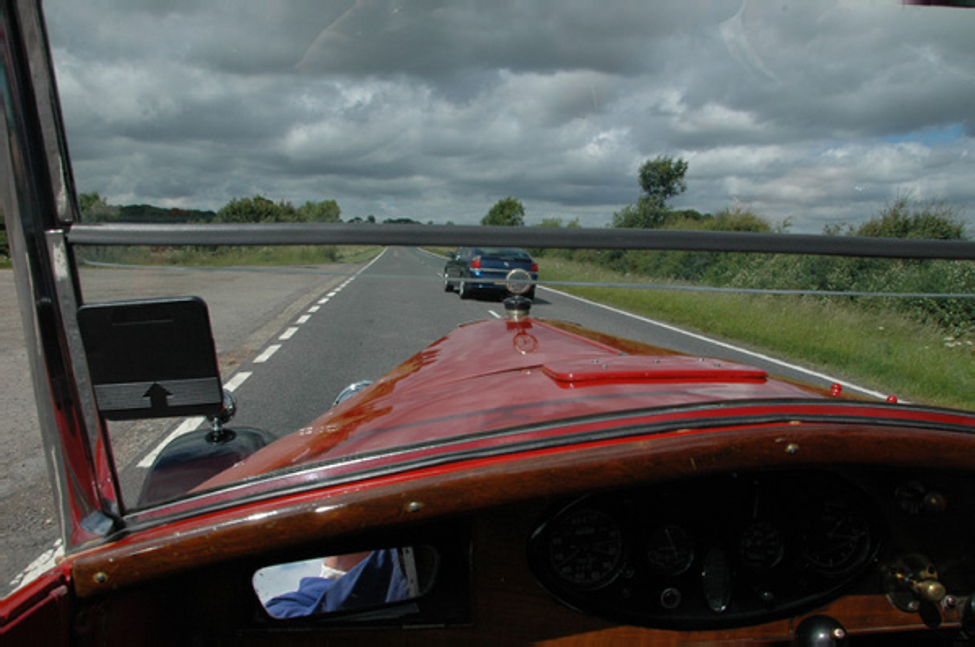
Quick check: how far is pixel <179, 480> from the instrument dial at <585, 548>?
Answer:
26.9 inches
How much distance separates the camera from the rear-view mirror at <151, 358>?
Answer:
39.0 inches
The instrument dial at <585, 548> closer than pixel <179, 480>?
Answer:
yes
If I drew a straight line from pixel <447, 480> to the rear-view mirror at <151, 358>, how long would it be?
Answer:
12.4 inches
